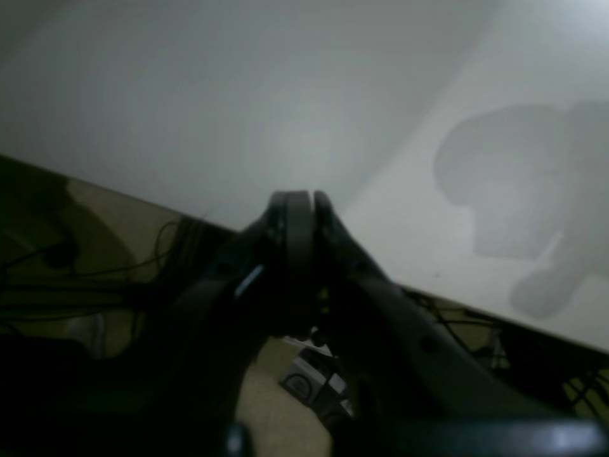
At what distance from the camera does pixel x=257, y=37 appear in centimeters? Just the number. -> 22.2
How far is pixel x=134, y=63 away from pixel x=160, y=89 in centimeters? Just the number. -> 3.2
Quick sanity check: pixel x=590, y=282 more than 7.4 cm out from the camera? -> yes
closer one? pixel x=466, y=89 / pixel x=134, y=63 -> pixel x=466, y=89
